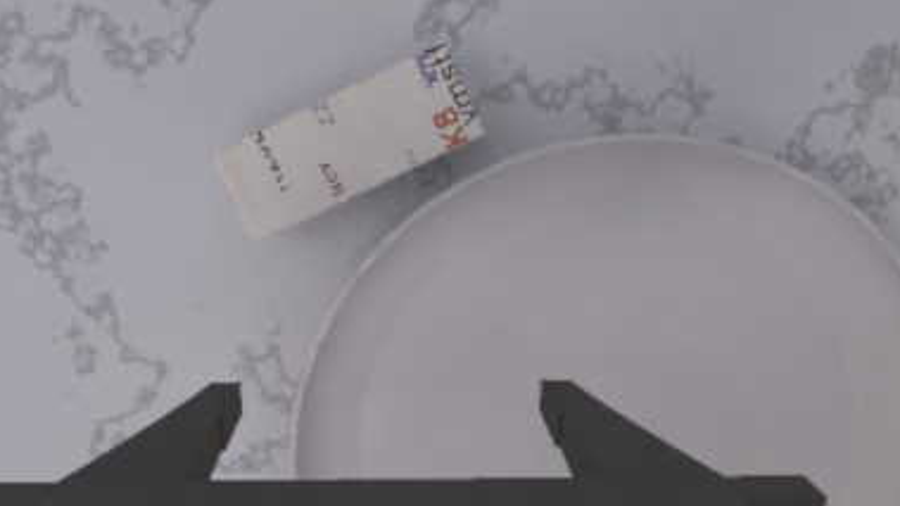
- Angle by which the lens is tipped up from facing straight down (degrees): 11
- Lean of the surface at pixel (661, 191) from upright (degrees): 70
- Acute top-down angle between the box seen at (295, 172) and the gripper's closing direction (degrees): 25
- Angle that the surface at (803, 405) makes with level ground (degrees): 0
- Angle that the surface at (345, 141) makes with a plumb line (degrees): 90
